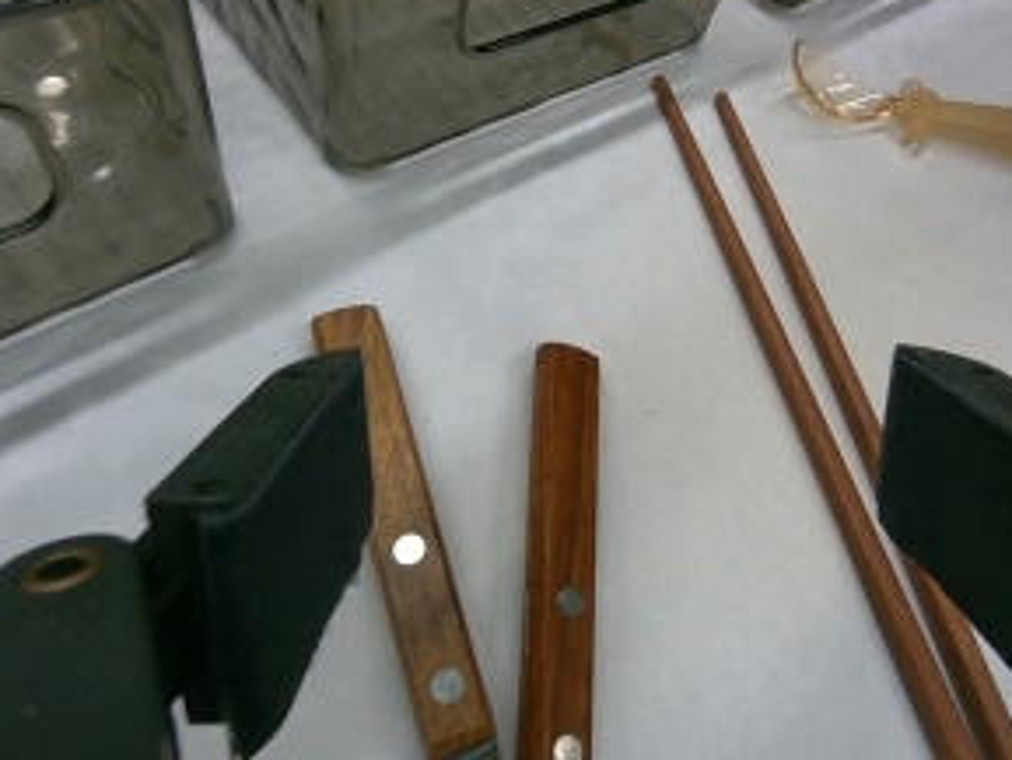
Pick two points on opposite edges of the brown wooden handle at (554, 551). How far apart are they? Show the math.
Real size ≈ 1.4 cm
Endpoints: (527, 551), (594, 553)
Apparent size = √((594 - 527)² + (553 - 551)²) = 67 px
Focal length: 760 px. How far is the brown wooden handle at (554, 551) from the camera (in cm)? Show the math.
Depth = focal length · real size / apparent size = 760 · 1.4 / 67 = 15.9 cm
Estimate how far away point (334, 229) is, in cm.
20.0
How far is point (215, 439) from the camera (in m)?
0.074
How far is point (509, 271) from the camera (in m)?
0.205
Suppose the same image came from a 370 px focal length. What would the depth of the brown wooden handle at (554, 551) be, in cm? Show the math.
Depth = focal length · real size / apparent size = 370 · 1.4 / 67 = 7.7 cm
